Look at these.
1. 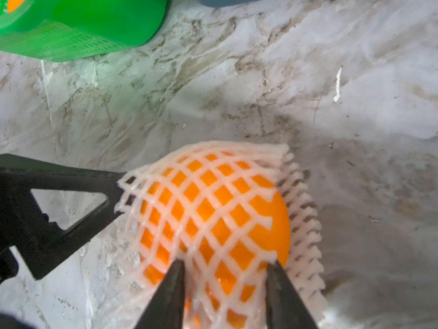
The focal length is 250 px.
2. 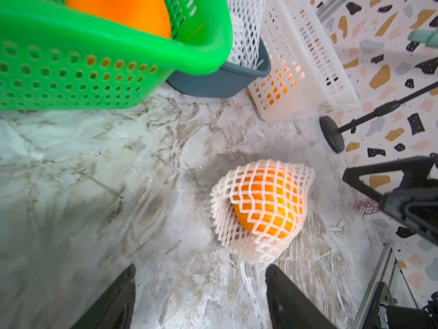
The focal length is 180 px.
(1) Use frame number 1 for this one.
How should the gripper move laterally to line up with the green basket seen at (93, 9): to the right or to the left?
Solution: left
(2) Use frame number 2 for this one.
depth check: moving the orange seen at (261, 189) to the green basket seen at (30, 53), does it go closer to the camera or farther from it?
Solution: closer
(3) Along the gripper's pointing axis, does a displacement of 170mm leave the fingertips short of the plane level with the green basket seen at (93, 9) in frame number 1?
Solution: nope
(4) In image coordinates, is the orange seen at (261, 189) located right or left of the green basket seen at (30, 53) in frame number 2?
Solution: right
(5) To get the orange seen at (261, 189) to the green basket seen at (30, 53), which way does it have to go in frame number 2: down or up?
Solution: up
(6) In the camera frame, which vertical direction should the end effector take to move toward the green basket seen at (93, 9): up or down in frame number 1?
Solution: up
